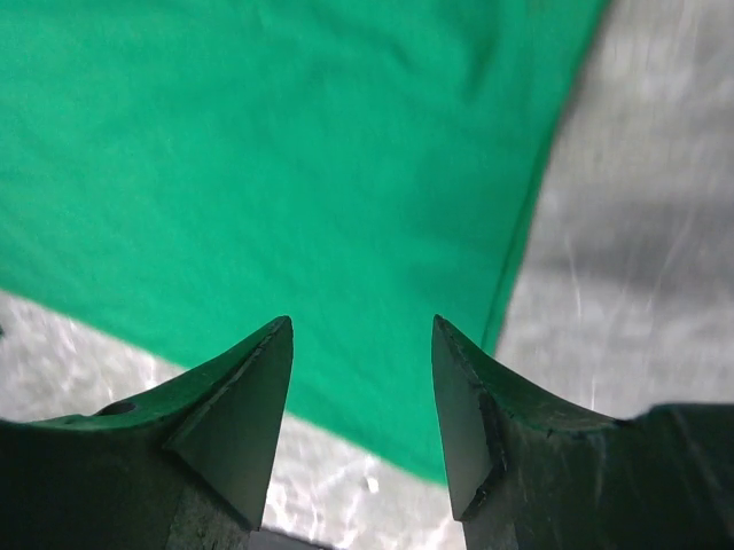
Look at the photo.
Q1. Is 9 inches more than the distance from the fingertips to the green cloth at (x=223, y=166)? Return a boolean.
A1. True

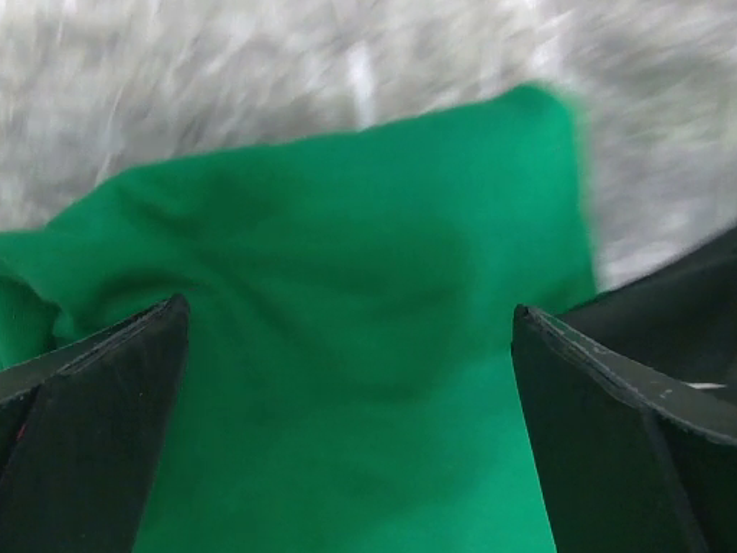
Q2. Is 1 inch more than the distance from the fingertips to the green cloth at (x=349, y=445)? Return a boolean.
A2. False

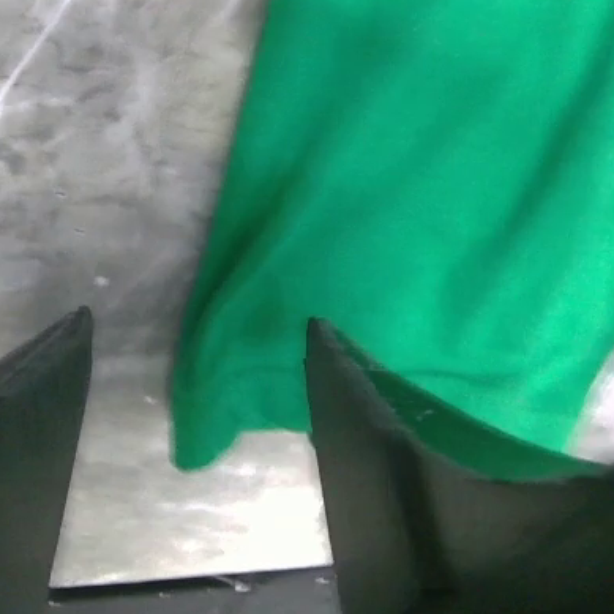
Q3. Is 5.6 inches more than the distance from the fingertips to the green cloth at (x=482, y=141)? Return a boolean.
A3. True

